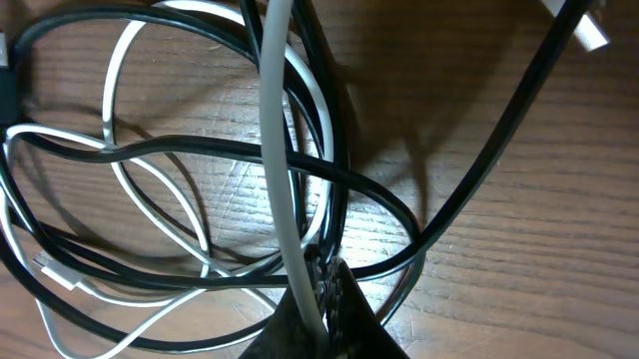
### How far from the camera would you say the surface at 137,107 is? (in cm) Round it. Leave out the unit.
12

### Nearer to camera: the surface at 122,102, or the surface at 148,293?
surface at 122,102

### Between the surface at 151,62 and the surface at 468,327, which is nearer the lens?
surface at 151,62

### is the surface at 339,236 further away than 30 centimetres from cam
No.

